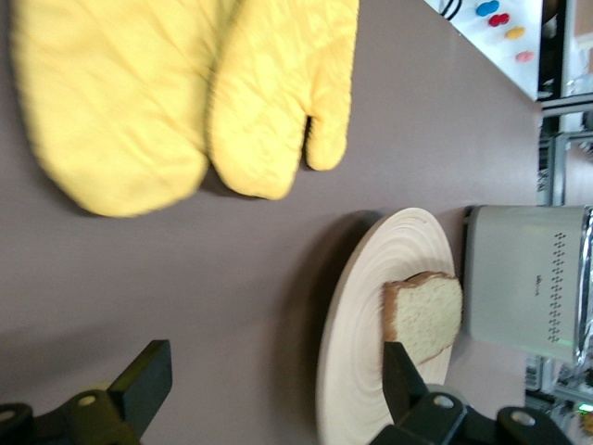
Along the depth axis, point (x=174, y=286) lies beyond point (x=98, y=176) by 5 centimetres.
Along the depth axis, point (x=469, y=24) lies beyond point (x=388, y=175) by 19 centimetres.
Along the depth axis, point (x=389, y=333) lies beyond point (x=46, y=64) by 23 centimetres.
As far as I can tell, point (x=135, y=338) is 21 centimetres from the camera.
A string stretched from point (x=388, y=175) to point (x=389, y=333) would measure 18 centimetres.
